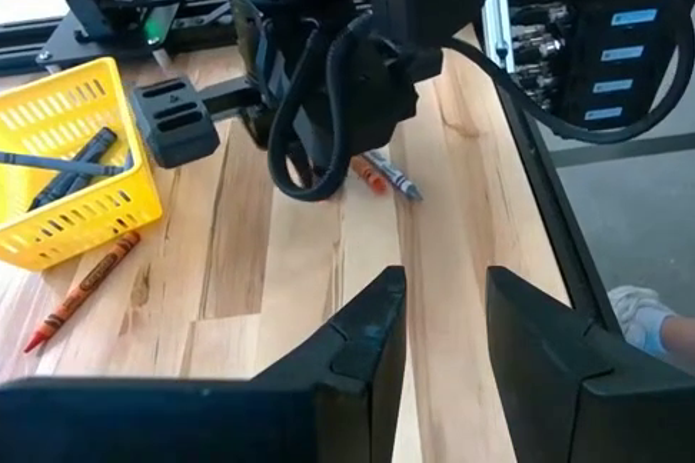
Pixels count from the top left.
Input: If I push the orange-red crayon at (x=126, y=242) from its left side, will it move toward the centre or away from the centre of the photo?
Output: toward the centre
Input: If the grey crayon at (x=393, y=175) were exchanged with the orange-red crayon at (x=126, y=242), would the grey crayon at (x=393, y=175) have to travel rightward in the camera's view?
Output: no
